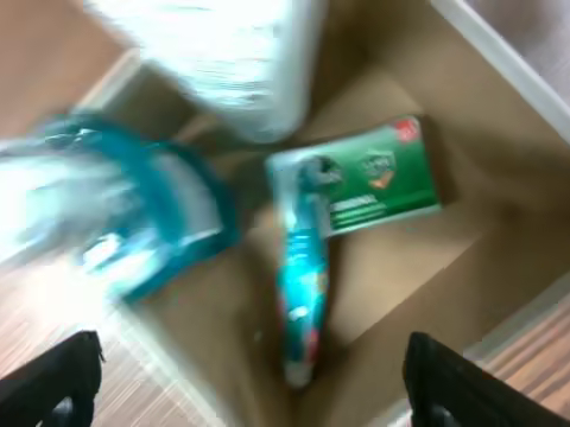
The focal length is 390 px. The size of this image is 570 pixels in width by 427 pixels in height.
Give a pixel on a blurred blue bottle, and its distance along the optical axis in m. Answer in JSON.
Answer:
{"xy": [112, 225], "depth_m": 0.123}

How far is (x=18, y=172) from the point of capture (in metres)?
0.090

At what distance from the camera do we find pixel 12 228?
0.089 meters

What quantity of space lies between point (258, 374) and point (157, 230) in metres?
0.140

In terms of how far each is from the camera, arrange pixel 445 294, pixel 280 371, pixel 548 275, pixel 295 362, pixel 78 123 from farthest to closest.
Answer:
pixel 280 371, pixel 295 362, pixel 445 294, pixel 548 275, pixel 78 123

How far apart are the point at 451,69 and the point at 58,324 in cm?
30.2

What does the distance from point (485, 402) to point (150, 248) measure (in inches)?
4.17

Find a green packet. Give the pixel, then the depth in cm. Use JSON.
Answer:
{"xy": [373, 178], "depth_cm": 22.6}

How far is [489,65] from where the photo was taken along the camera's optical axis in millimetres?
156

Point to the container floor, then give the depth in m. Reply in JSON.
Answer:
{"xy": [379, 271], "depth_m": 0.252}

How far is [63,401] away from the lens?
76mm

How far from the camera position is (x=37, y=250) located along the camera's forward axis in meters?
0.095

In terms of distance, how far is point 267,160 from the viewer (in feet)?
0.844

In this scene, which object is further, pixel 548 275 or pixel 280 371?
pixel 280 371

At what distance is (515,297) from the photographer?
16.3cm

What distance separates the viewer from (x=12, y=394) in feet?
0.197

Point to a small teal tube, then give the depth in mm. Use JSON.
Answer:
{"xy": [303, 285], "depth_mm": 219}

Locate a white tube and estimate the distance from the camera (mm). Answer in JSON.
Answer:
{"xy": [219, 48], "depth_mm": 113}

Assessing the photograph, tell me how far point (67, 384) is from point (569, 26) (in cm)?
30.6

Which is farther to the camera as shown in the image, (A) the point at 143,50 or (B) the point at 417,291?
(B) the point at 417,291

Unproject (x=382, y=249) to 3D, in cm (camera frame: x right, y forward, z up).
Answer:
(6.2, 25.1, -2.3)

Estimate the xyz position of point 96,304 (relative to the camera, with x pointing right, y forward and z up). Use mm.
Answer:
(-138, 272, -67)
